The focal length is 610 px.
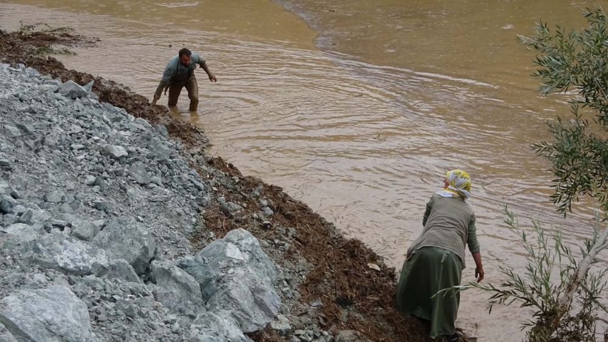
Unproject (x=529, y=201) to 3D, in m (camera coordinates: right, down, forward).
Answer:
(3.07, 0.42, 8.32)

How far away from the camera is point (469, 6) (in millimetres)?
20016

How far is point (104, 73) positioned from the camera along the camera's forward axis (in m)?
13.1

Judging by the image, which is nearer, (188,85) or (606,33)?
(606,33)

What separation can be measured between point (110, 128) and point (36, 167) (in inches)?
67.9

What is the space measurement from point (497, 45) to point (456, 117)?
18.4 ft

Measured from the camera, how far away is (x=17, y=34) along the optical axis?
1495cm

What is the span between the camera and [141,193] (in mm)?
5727

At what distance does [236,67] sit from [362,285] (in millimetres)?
9236

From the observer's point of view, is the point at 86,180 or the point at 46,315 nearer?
the point at 46,315

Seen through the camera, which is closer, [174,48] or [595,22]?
[595,22]

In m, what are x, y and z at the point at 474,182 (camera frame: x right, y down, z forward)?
(2.47, 0.17, 8.87)

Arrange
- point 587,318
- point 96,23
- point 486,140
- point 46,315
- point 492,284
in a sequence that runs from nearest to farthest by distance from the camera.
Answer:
1. point 46,315
2. point 587,318
3. point 492,284
4. point 486,140
5. point 96,23

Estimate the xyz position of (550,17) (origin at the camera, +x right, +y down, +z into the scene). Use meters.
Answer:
(7.27, -4.51, 18.05)

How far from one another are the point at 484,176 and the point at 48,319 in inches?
282

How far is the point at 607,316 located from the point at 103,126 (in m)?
5.60

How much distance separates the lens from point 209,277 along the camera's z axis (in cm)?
447

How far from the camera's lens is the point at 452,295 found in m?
5.09

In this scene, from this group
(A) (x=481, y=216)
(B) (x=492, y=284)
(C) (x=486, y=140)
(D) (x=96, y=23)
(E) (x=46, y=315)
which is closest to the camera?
(E) (x=46, y=315)

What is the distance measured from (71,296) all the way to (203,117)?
26.5ft

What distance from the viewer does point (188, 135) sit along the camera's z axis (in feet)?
32.0

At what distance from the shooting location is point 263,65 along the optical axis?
14375 millimetres

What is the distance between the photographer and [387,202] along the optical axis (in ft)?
27.1
